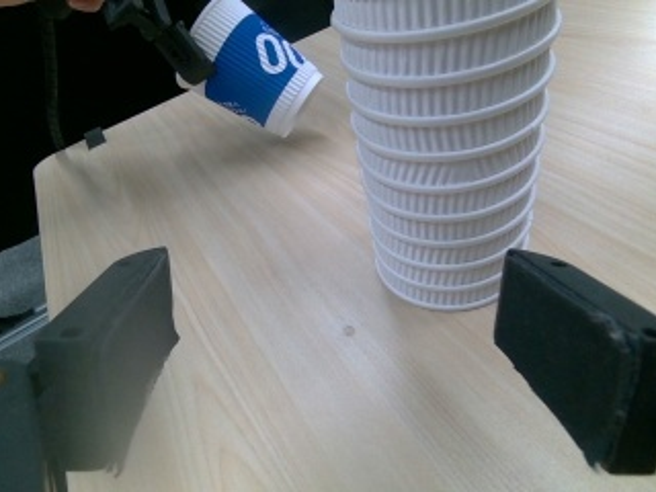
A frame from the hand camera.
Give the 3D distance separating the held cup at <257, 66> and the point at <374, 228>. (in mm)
167mm
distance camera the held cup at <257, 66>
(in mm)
314mm
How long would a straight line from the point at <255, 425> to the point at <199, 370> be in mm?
46mm
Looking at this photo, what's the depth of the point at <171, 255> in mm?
301mm
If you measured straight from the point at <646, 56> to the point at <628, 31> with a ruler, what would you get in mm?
49mm
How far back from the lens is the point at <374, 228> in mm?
224mm
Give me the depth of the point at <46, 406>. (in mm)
62mm
